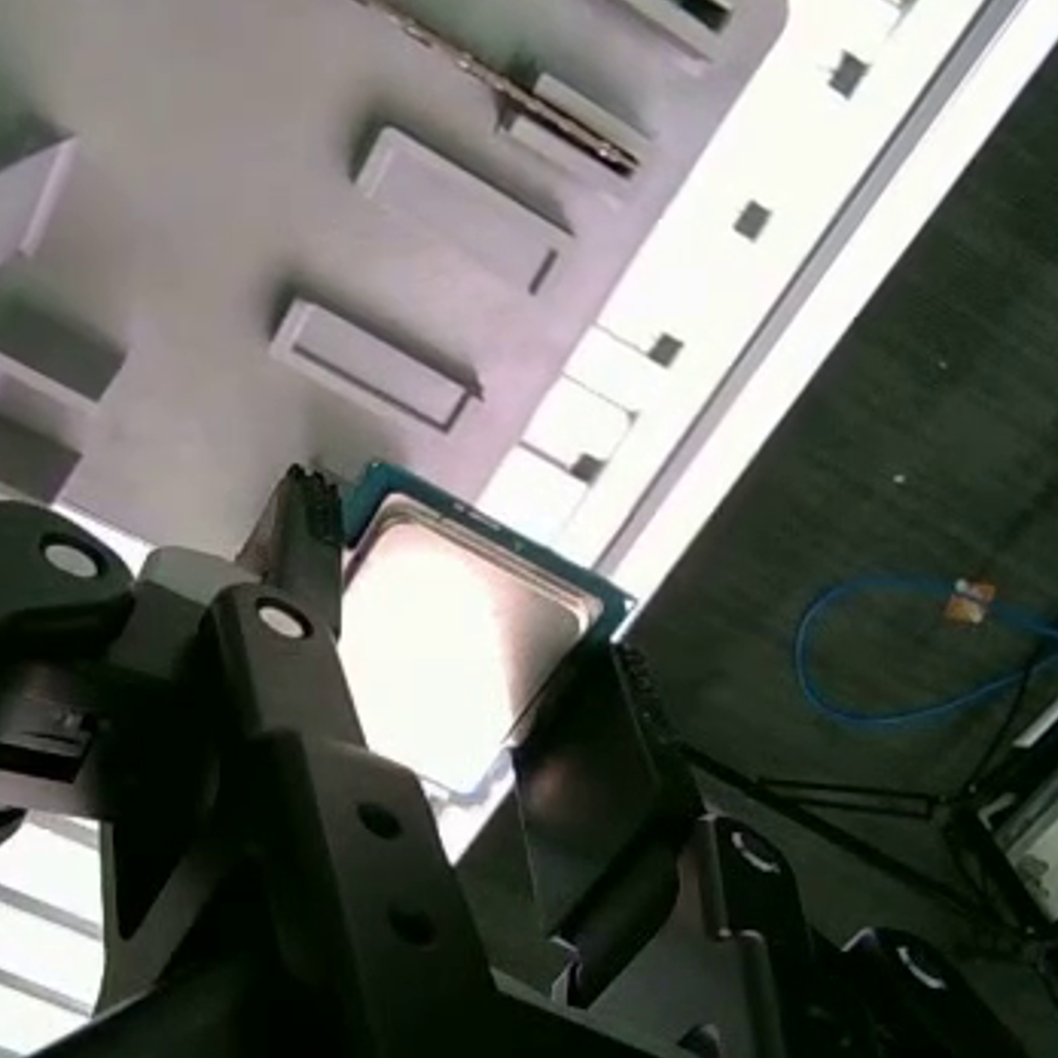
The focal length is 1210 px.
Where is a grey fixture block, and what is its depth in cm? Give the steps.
Pixel: (416, 181)
Opposite edges: (366, 152), (554, 267)
Size in the image = √((554 − 366)² + (267 − 152)²) = 220 px
Real size ≈ 5.6 cm
Depth = focal length × real size ÷ size in the image = 1210 × 5.6 ÷ 220 = 30.8 cm
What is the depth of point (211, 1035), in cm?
7.4
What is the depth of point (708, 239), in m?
0.323
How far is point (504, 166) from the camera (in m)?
0.307
